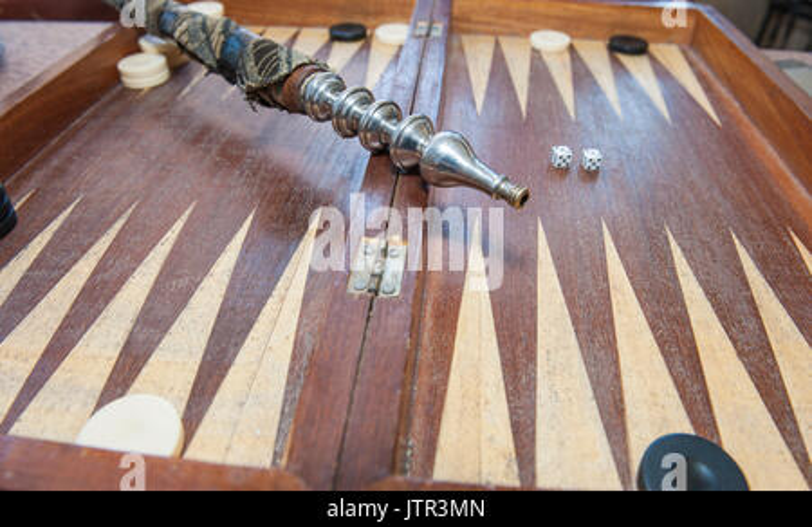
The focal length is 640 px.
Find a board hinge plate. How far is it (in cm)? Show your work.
Location: (379, 268)
Edges: (361, 293), (397, 239)
Size in pixels = sqrt((397 - 361)^2 + (293 - 239)^2) = 65 px
True size ≈ 2.3 cm
Distance = focal length * true size / size in pixels = 640 * 2.3 / 65 = 22.6 cm
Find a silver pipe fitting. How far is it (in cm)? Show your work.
Location: (405, 138)
Edges: (302, 85), (525, 201)
Size in pixels = sqrt((525 - 302)^2 + (201 - 85)^2) = 251 px
True size ≈ 10.1 cm
Distance = focal length * true size / size in pixels = 640 * 10.1 / 251 = 25.8 cm
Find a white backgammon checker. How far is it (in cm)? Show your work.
Location: (136, 426)
Edges: (82, 428), (183, 426)
Size in pixels = sqrt((183 - 82)^2 + (428 - 426)^2) = 101 px
True size ≈ 3.2 cm
Distance = focal length * true size / size in pixels = 640 * 3.2 / 101 = 20.3 cm
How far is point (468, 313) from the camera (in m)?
0.243
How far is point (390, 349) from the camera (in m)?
0.205
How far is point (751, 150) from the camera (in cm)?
33.0
